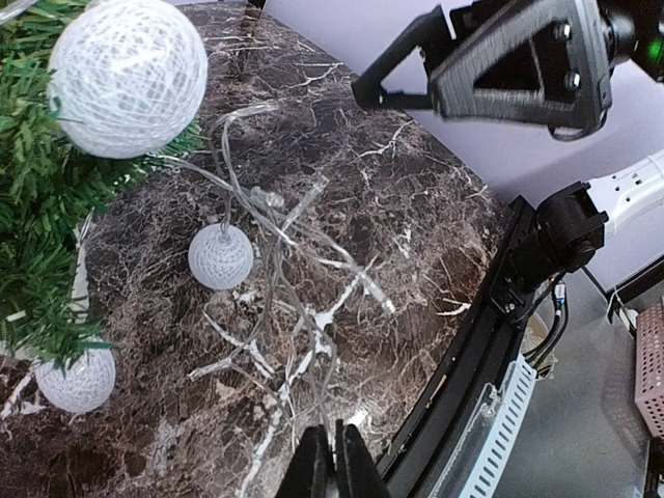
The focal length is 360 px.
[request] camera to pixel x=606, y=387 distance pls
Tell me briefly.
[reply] Its depth is about 41 centimetres.
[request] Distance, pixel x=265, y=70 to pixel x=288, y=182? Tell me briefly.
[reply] Estimated: 23 centimetres.
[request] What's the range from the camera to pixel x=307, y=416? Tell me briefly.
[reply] Estimated at 25 centimetres.
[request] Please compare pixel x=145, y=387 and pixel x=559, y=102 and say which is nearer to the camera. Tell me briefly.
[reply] Pixel x=559, y=102, by the look of it.
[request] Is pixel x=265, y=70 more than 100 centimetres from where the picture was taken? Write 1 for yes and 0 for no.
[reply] 0
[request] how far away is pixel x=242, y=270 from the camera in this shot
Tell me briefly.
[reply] Approximately 26 centimetres.
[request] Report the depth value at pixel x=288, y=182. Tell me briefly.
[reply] Pixel x=288, y=182 sits about 37 centimetres away.
